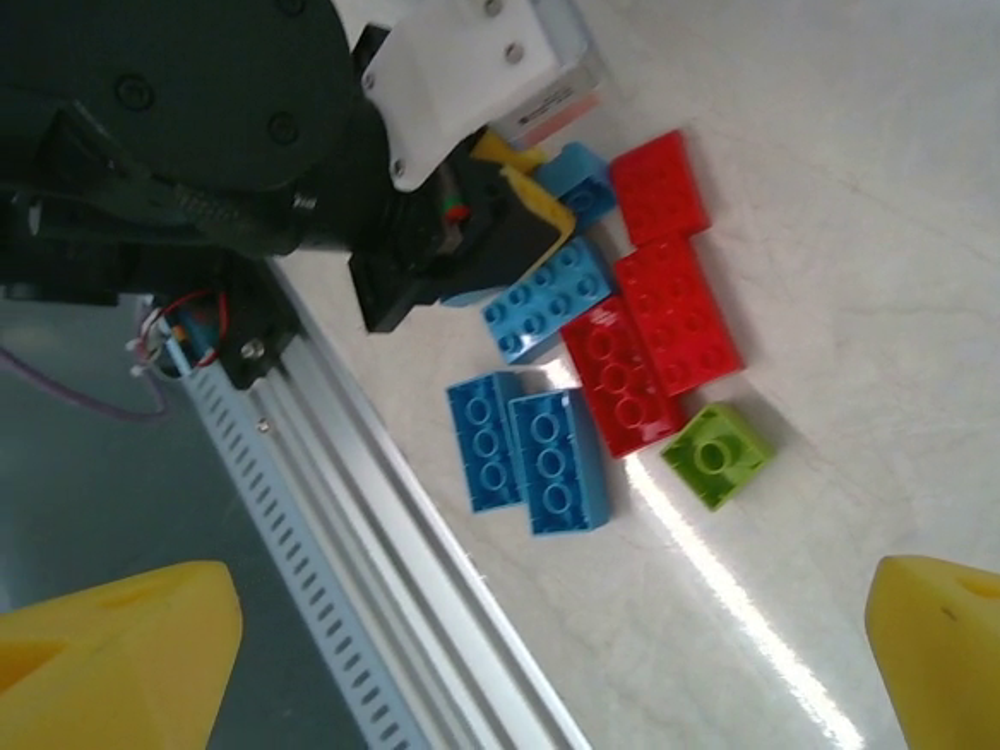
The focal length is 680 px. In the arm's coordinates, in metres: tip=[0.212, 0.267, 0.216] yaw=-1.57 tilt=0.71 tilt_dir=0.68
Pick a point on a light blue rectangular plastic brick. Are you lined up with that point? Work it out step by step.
Light blue rectangular plastic brick: at (560, 471)
Going straight down, the gripper lands at: (787, 458)
Error right in the picture ≈ -0.094 m
Error up in the picture ≈ -0.008 m
Picture right, in the arm's axes = (cos(yaw), sin(yaw)) = (cos(-1.57), sin(-1.57)) = (0.001, -1.000)
Picture up, in the arm's axes = (-sin(yaw), cos(yaw)) = (1.000, 0.001)
Move = error right × picture right + error up × picture up = -0.094 × (0.001, -1.000) + (-0.008) × (1.000, 0.001) = (-0.008, 0.094) m
New position = tip + move = (0.212, 0.267) + (-0.008, 0.094) = (0.204, 0.361) m
Length of the move = √((-0.008)² + 0.094²) = 0.094 m
Lined up (within 0.02 m)? 0.094 ≥ 0.02, so no
